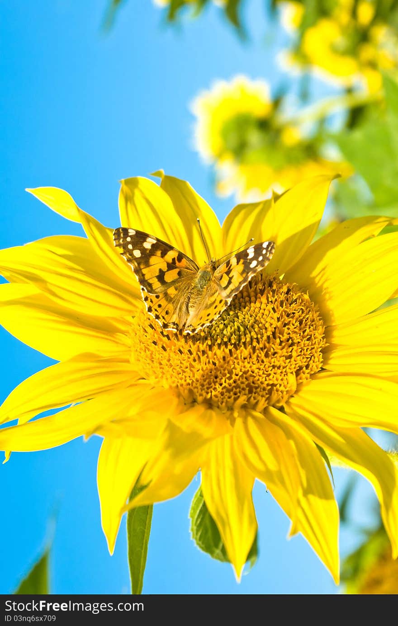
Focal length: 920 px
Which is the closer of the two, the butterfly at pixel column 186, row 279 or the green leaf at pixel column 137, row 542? The green leaf.
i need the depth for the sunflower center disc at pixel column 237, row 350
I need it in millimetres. 289 mm.
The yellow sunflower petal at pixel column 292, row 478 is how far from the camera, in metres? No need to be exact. 0.26 m.
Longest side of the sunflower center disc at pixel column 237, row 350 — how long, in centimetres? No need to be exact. 6 cm.
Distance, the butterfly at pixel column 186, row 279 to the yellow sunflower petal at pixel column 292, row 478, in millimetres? 87 mm.
